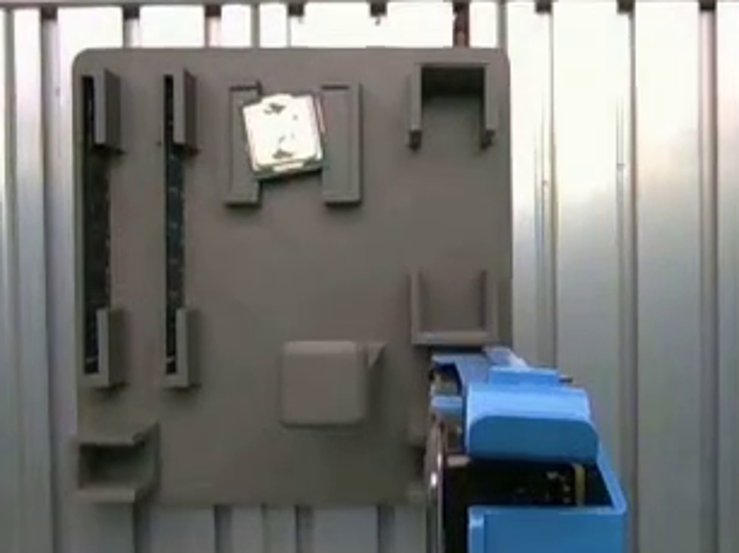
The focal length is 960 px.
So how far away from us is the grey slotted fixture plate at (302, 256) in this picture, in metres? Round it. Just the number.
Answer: 0.45
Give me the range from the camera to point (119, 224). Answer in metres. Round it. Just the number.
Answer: 0.46
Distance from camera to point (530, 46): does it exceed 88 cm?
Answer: no
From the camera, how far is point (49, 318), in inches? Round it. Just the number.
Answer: 18
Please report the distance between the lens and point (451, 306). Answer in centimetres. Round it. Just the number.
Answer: 45
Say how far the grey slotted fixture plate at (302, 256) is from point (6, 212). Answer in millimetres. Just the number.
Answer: 144
